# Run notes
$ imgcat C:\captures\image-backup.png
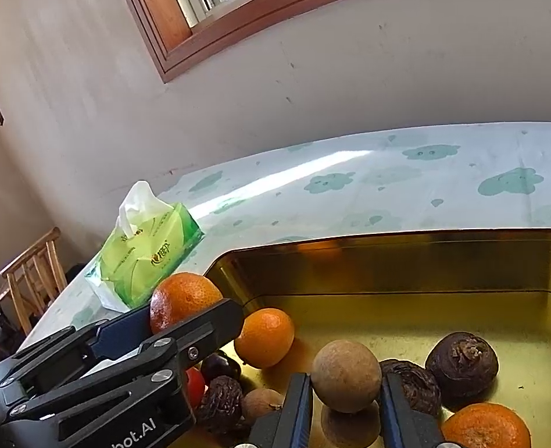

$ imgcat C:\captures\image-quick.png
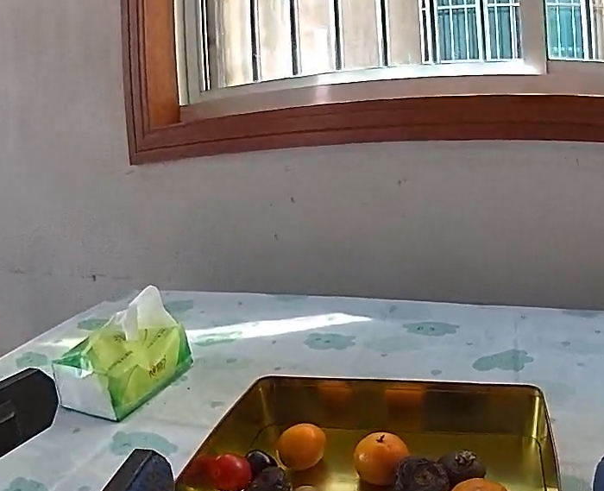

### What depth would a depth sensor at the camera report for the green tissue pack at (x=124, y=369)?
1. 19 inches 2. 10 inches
1

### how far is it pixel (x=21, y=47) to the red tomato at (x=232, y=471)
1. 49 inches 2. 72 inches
1

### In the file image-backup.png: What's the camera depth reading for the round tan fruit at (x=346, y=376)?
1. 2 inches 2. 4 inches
2

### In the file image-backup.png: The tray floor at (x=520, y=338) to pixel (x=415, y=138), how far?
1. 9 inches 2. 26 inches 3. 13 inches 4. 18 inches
3

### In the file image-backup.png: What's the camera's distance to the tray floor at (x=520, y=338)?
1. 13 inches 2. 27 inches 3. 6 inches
3

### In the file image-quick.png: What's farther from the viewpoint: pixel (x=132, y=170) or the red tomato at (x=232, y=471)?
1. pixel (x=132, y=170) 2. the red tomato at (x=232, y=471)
1

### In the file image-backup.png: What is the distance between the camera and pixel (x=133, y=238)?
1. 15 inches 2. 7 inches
1

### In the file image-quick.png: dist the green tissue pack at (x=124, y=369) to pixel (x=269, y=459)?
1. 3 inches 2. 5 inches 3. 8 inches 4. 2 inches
3

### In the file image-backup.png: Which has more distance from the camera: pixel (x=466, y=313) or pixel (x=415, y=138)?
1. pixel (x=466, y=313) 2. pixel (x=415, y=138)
2

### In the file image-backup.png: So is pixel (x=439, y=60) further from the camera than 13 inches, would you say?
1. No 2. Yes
2

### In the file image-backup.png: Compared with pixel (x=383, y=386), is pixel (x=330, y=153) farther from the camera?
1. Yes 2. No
1

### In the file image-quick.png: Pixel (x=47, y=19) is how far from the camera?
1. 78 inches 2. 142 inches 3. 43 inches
3

